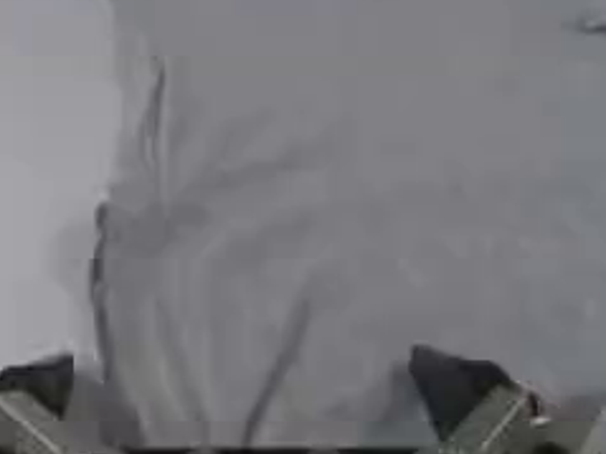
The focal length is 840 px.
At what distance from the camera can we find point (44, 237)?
0.933 feet

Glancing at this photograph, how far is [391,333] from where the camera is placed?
248 mm

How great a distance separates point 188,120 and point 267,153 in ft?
0.161

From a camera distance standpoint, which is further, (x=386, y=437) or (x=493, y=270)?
(x=493, y=270)

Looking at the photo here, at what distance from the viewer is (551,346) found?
9.67 inches

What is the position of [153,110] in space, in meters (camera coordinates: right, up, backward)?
(-0.069, 0.054, -0.377)

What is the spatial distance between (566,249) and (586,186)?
50 millimetres

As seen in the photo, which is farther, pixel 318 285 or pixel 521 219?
pixel 521 219

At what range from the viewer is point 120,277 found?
263 mm

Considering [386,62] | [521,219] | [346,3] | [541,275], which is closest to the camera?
[541,275]

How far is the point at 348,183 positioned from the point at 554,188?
76 millimetres

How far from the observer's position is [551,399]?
22.7 centimetres

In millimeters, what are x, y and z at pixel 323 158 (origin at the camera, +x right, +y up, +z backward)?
(7, 28, -343)

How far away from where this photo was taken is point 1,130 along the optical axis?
355 millimetres

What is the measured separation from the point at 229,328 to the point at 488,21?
32.3cm

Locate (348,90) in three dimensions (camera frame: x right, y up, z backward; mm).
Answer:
(21, 66, -405)

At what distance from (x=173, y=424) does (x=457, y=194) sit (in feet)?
0.501

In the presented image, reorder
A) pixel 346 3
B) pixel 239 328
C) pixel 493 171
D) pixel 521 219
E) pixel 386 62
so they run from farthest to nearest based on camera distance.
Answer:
pixel 346 3 → pixel 386 62 → pixel 493 171 → pixel 521 219 → pixel 239 328

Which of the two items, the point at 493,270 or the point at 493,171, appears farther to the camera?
the point at 493,171

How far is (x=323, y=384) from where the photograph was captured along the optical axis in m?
0.228

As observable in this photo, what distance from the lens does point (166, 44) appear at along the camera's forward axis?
1.494ft

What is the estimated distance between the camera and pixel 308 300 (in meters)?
0.259
